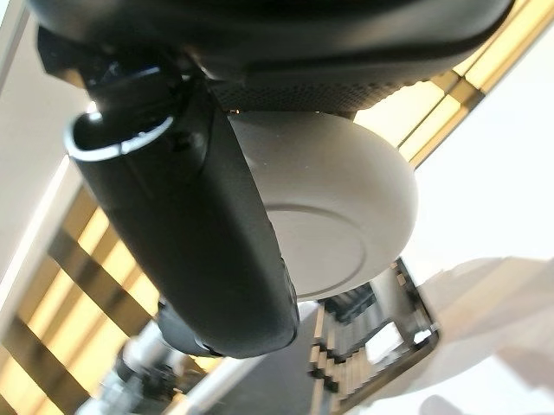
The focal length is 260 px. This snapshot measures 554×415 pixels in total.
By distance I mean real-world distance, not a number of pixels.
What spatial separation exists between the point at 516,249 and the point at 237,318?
1.003 feet

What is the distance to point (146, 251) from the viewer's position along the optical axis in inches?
2.18

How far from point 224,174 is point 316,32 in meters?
0.03

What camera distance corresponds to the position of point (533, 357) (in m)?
0.17

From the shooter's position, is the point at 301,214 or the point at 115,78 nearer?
the point at 115,78

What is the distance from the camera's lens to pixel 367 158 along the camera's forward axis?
109mm

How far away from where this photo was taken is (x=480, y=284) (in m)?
0.26

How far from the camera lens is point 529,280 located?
219mm

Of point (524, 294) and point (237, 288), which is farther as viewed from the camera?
point (524, 294)

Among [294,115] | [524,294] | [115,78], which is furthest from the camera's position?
[524,294]

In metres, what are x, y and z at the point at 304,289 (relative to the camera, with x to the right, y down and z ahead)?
(0.015, 0.043, 0.152)

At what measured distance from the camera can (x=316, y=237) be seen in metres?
0.12

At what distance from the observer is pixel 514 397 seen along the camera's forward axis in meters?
0.17

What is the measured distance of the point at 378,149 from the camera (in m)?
0.11

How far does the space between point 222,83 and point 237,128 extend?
32 mm

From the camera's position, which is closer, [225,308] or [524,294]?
[225,308]

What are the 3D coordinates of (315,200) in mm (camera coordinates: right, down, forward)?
(15, -6, 106)

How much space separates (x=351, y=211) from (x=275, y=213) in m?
0.03

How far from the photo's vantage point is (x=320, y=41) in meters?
0.05

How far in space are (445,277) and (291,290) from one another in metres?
0.31

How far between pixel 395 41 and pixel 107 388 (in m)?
0.42

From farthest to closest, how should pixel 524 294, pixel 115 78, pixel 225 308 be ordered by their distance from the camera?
pixel 524 294
pixel 225 308
pixel 115 78

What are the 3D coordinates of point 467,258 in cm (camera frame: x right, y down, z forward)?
(22.3, 5.1, 31.2)
